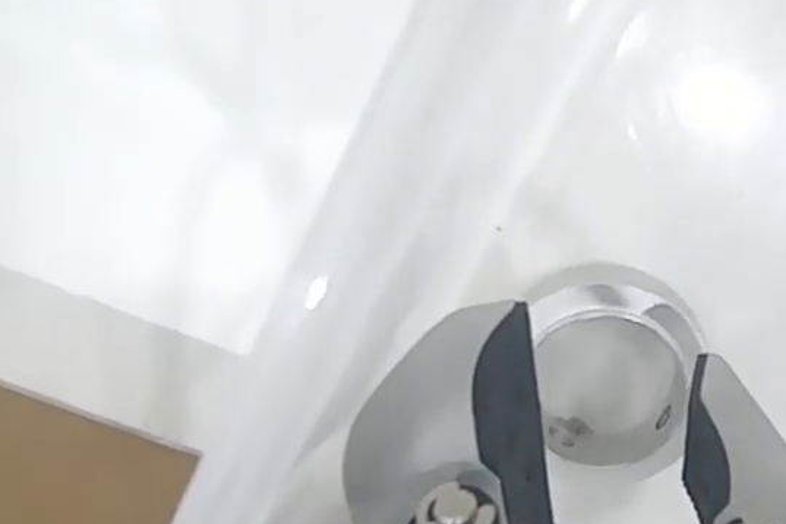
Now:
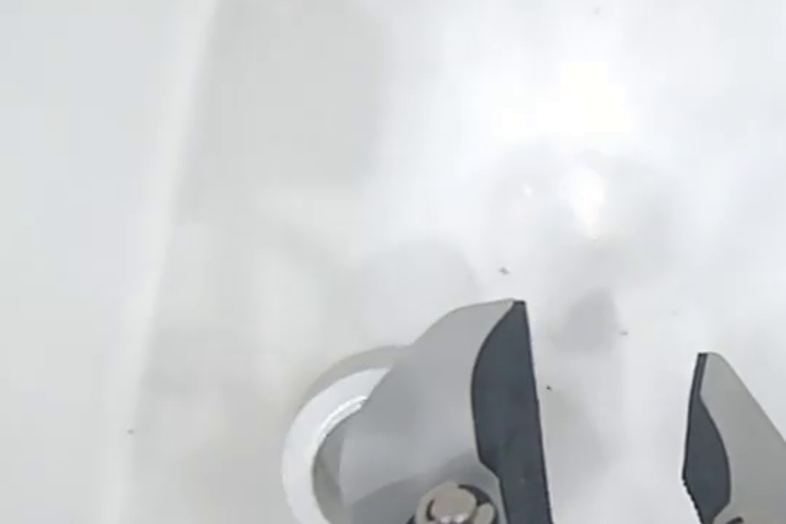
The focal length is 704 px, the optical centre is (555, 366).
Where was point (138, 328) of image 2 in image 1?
[525, 140]
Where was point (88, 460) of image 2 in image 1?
[430, 262]
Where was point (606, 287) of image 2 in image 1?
out of view
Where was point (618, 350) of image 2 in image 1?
out of view
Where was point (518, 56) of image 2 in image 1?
out of view
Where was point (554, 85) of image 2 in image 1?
out of view
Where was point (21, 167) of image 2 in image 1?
out of view
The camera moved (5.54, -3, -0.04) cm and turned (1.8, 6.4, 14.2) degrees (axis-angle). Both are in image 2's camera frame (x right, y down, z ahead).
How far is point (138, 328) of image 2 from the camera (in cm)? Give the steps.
Match in image 1: (525, 140)
Lens distortion: too large to triangulate
Estimated depth ≈ 14.7 cm
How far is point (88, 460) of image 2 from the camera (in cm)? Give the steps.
Match in image 1: (430, 262)
Lens distortion: too large to triangulate
Estimated depth ≈ 15.4 cm
